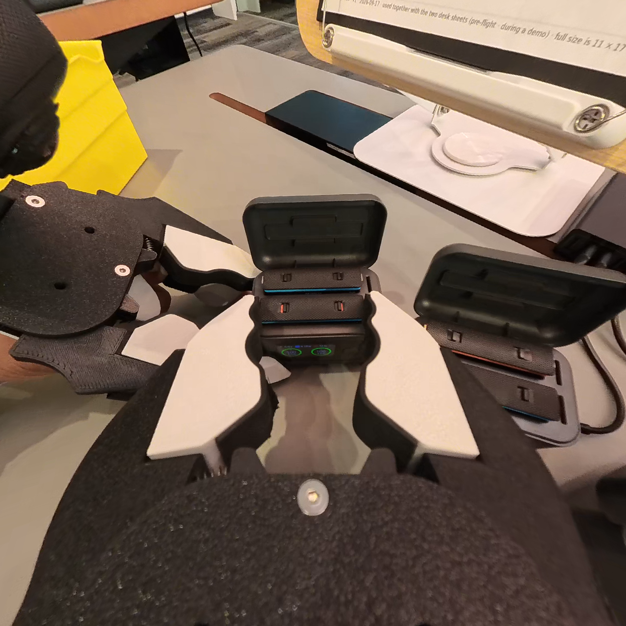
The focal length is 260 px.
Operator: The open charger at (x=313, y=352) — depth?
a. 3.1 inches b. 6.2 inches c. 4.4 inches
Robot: b
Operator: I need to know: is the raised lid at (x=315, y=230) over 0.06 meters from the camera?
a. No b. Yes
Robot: b
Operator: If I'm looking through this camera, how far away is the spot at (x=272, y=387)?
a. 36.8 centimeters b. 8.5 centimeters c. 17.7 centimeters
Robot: c
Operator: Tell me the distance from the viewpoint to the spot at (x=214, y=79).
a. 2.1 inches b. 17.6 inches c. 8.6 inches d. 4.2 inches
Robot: b
